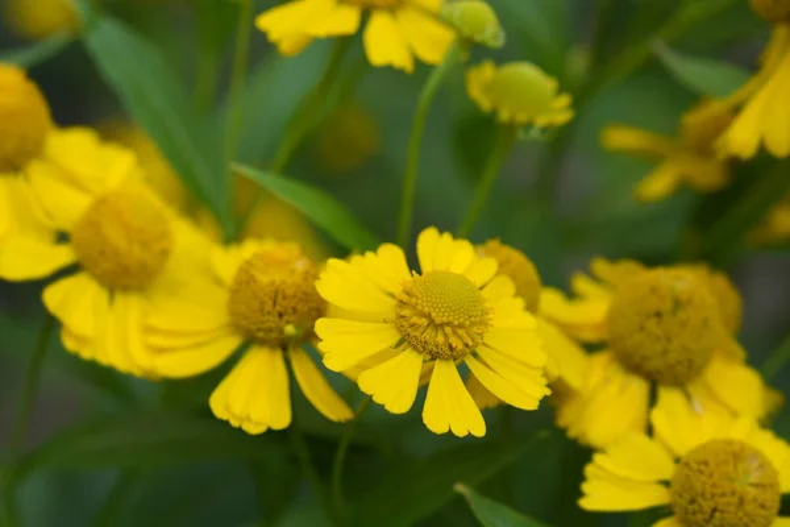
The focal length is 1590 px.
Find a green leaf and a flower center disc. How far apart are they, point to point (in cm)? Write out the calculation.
Green leaf: at (148, 443), depth ≈ 27.1 cm
Flower center disc: at (664, 326), depth ≈ 26.6 cm
Difference in the image plane ≈ 8.9 cm
Depth difference = 27.1 − 26.6 = 0.5 cm
Distance = √(difference in the image plane² + depth difference²) = √(8.9² + 0.5²) = 8.9 cm
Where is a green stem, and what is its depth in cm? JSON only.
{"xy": [416, 138], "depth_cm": 26.0}
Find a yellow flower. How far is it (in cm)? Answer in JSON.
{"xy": [432, 331], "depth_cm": 23.7}
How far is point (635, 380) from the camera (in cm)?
26.9
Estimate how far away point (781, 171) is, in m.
0.297
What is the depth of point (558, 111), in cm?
26.9
